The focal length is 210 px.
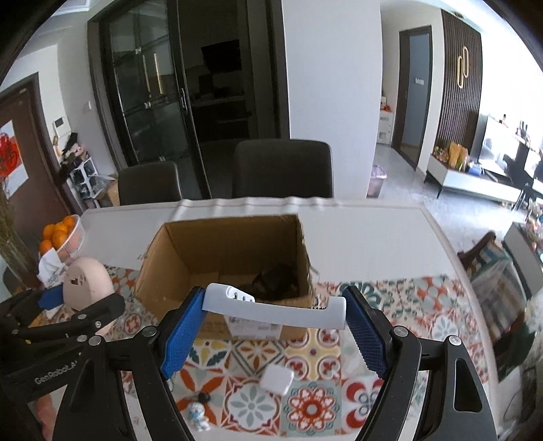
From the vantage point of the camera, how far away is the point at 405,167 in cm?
243.1

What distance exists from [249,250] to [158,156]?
1.69 meters

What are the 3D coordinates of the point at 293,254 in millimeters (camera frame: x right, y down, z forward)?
(34, 37, 377)

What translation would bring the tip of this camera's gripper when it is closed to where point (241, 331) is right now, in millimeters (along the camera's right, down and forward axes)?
(-49, 107, 152)

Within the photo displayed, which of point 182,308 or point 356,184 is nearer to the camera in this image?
point 182,308

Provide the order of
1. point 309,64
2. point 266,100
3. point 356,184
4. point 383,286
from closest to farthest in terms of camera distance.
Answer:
point 383,286 → point 309,64 → point 266,100 → point 356,184

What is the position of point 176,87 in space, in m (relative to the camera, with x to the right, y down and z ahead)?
(-0.713, -1.065, 1.118)

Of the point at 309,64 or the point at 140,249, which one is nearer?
the point at 140,249

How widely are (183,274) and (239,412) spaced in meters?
0.28

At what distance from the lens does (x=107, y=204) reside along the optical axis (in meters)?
1.53

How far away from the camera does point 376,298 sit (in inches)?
14.25

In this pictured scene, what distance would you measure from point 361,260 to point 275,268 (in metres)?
0.20

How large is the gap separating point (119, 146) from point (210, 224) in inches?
73.19

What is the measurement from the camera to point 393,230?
49.4 cm

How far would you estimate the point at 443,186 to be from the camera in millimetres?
1703

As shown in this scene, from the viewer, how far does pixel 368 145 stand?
4.110ft

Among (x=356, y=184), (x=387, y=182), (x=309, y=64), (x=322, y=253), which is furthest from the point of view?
(x=387, y=182)

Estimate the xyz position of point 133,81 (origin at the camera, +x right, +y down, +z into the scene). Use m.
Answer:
(-1.124, -1.211, 1.042)

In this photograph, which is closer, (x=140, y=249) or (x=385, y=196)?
(x=140, y=249)

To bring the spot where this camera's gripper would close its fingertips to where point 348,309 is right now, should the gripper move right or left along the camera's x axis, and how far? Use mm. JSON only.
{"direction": "right", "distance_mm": 36}

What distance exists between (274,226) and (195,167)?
1525 mm

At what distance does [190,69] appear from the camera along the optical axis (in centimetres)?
236.3

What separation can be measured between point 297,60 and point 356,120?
0.54 m

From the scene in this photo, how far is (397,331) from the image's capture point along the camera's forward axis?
6.5 cm

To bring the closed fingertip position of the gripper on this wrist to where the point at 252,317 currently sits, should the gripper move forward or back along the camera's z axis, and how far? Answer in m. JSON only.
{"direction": "back", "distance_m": 0.035}

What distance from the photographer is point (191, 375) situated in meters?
0.28

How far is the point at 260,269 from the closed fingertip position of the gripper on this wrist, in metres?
0.28
